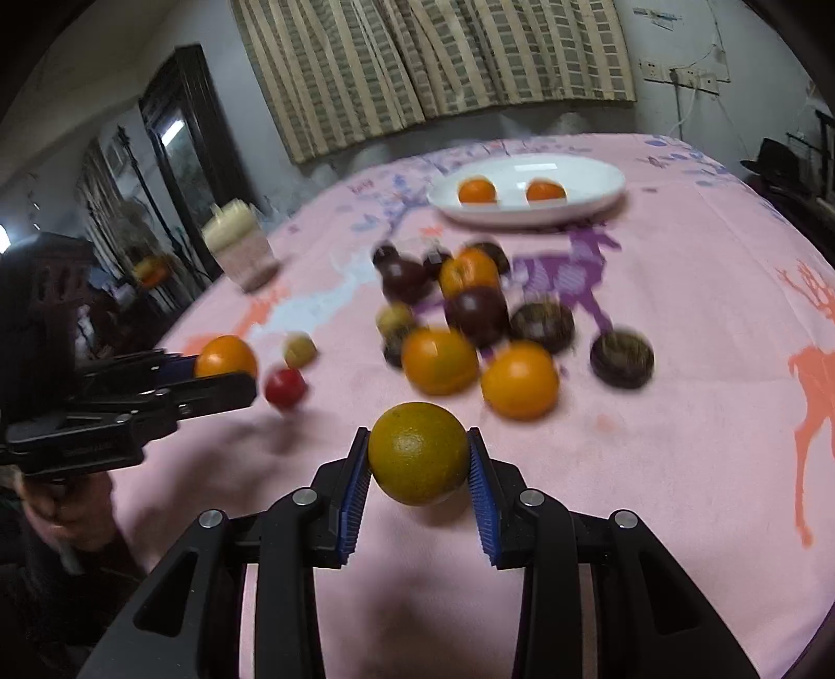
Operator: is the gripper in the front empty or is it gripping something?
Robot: it's gripping a round greenish-yellow fruit between its jaws.
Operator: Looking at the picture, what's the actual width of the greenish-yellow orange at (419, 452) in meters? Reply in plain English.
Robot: The span of the greenish-yellow orange at (419, 452) from edge to edge is 0.033 metres.
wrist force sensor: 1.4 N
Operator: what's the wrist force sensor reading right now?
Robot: the wrist force sensor reads 1.4 N.
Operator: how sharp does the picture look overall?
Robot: a bit soft and blurry
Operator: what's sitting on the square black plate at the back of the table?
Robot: the plate is actually round and white, and it has two orange fruits on it.
